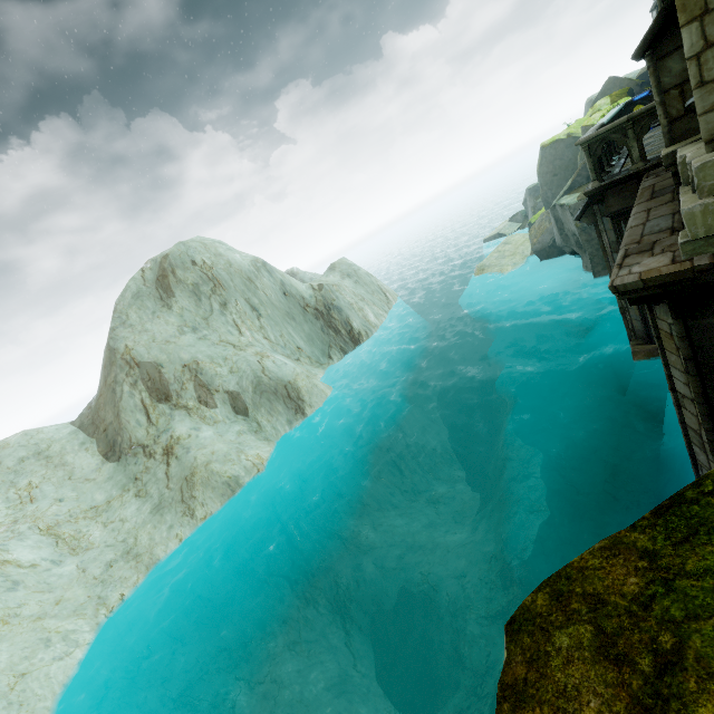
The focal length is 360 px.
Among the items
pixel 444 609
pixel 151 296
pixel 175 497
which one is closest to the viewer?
pixel 444 609

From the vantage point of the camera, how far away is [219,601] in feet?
49.4

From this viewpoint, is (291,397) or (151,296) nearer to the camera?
(291,397)

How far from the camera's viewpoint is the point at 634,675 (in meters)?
2.15

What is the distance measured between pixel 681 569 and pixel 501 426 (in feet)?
60.5

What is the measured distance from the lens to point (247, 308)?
2630cm

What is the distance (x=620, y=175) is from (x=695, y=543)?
10398mm

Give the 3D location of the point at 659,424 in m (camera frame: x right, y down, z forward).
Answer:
(11.61, 2.59, 13.69)

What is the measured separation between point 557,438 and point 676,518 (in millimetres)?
14437

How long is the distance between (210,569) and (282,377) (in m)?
10.7

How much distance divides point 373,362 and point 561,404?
48.1ft

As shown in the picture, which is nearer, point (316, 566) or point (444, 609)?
point (444, 609)

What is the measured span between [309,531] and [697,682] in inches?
676

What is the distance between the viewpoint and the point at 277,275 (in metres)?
28.5

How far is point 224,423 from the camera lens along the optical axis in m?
20.5

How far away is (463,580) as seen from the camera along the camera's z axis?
45.2ft

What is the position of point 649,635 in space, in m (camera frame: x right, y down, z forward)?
(1.84, 1.75, 2.24)

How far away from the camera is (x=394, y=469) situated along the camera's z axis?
22719 millimetres

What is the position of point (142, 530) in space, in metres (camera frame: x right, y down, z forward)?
(-9.91, 8.00, 16.47)

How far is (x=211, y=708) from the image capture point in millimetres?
12367

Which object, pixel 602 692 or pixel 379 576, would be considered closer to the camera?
pixel 602 692

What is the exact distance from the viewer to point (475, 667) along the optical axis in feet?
38.5

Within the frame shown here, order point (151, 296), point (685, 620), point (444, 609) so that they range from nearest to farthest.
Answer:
point (685, 620) → point (444, 609) → point (151, 296)
